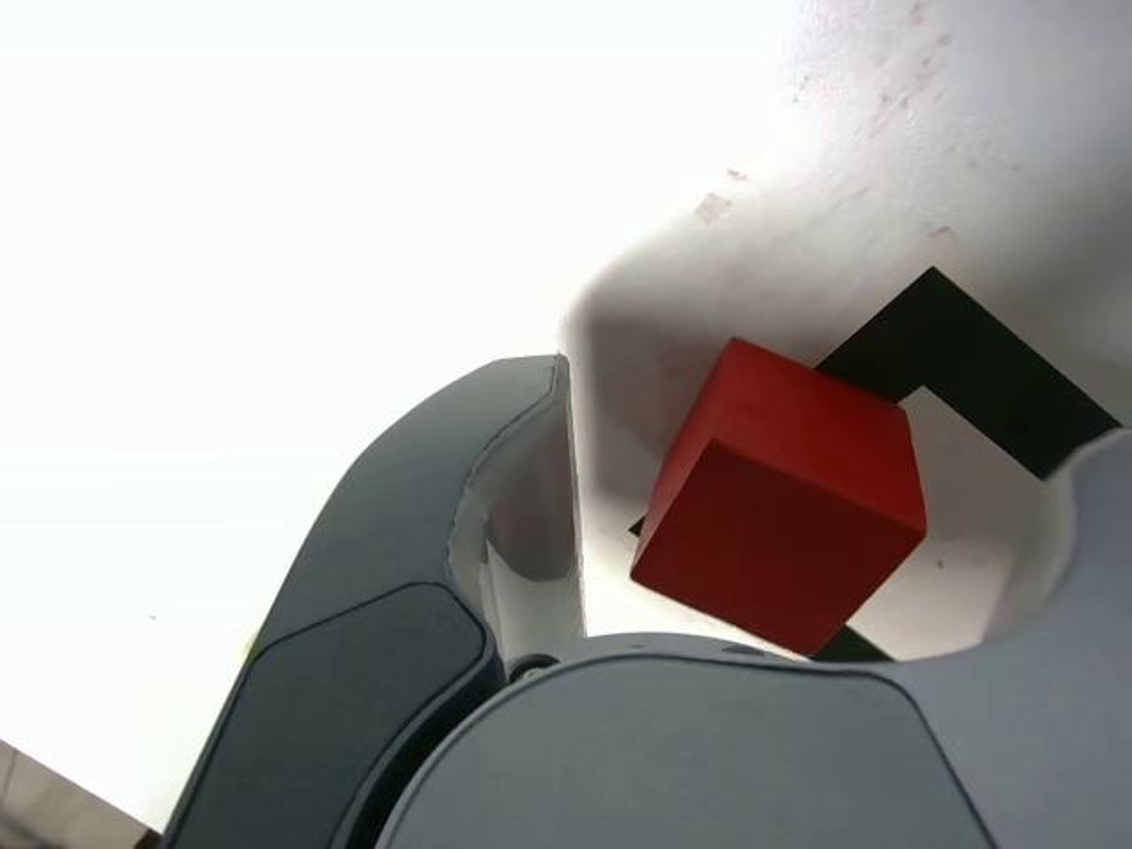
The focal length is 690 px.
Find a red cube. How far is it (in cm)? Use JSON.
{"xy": [784, 513], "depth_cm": 11.8}
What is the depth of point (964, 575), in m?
0.165
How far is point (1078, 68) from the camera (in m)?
0.107
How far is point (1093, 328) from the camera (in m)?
0.127
